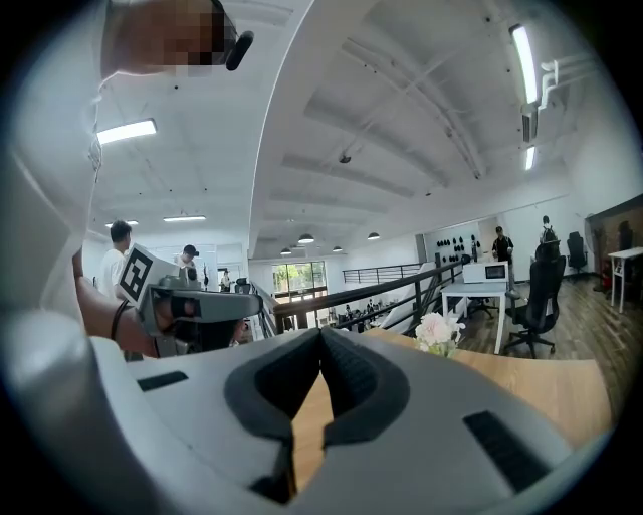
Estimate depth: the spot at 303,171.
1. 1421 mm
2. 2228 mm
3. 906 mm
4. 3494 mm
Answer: 4
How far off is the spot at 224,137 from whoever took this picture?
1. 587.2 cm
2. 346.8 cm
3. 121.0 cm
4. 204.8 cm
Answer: 4
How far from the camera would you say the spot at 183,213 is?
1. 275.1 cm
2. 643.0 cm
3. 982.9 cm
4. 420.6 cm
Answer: 4
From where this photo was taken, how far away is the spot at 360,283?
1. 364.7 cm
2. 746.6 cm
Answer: 2
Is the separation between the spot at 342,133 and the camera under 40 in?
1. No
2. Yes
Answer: 1
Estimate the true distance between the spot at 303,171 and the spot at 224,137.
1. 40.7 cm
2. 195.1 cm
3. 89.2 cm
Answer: 2
